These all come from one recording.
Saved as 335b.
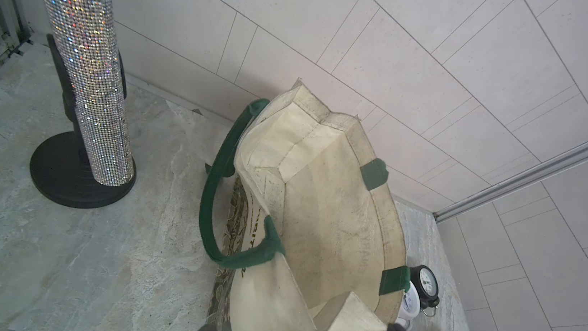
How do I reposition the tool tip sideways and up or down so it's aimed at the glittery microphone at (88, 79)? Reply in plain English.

Move the gripper 17.3 cm left and 7.6 cm up.

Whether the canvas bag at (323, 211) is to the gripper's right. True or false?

True.

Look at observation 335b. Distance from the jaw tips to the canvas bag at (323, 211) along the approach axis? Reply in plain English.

30.5 cm more.

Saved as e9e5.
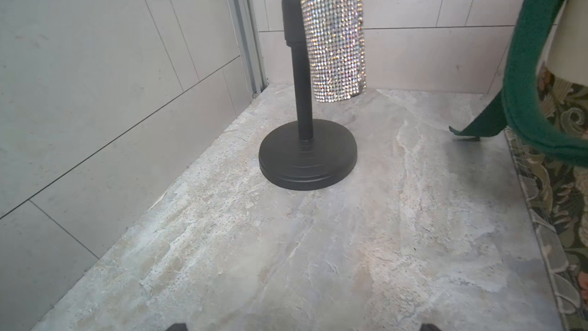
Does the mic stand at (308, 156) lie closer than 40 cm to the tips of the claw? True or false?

True.

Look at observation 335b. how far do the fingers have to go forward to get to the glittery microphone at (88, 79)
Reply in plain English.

14.6 cm.

